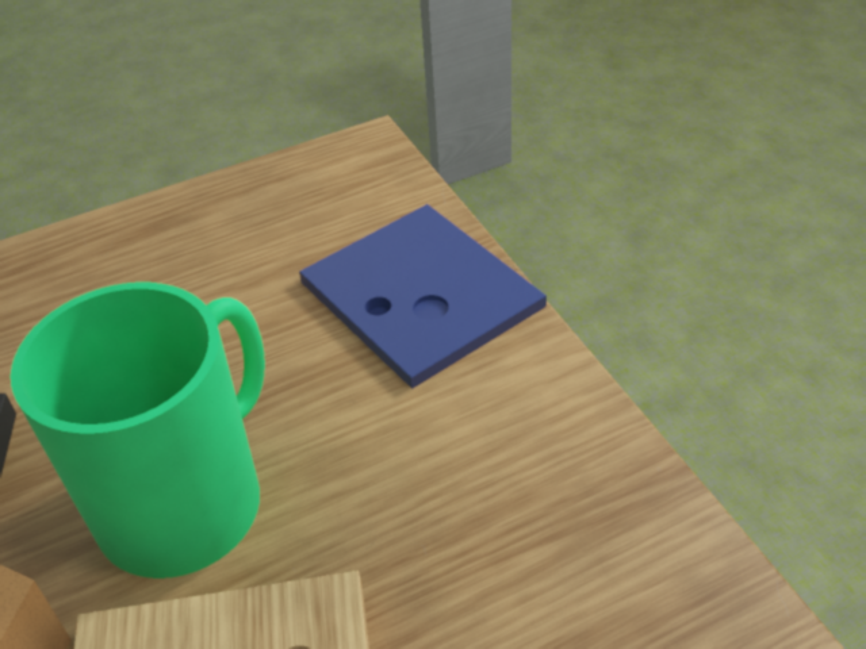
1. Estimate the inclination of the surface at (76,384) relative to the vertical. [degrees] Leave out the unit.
1
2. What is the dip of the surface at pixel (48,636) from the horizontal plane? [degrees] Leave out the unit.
90
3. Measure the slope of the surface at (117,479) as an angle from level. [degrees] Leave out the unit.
89
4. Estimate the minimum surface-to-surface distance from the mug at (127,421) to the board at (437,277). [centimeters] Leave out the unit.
6.9
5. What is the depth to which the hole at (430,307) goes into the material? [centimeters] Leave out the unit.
0.4
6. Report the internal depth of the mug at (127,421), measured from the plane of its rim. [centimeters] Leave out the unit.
9.6
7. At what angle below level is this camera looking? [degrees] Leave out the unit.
45
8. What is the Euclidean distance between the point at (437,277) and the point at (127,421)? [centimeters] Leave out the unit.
22.8
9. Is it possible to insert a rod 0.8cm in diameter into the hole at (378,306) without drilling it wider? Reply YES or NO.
YES
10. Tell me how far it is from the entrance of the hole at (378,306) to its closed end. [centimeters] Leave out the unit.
0.8
